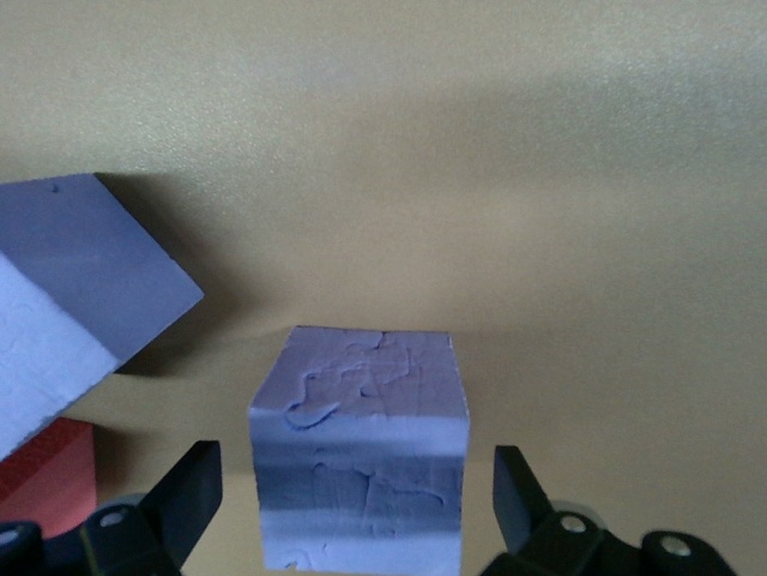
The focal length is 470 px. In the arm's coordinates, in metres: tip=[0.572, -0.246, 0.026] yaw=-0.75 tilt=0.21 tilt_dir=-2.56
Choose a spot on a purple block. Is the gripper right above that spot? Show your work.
Purple block: at (357, 450)
Where the gripper would land: (358, 469)
Error right in the image ≈ 0.004 m
Error up in the image ≈ 0.027 m
Image right, in the arm's axes = (cos(yaw), sin(yaw)) = (cos(-0.75), sin(-0.75)) = (0.732, -0.682)
Image up, in the arm's axes = (-sin(yaw), cos(yaw)) = (0.682, 0.732)
Move = error right × image right + error up × image up = 0.004 × (0.732, -0.682) + 0.027 × (0.682, 0.732) = (0.021, 0.017) m
New position = tip + move = (0.572, -0.246) + (0.021, 0.017) = (0.593, -0.229) m
Distance to move = √(0.021² + 0.017²) = 0.027 m
Lined up (within 0.02 m)? 0.027 ≥ 0.02, so no
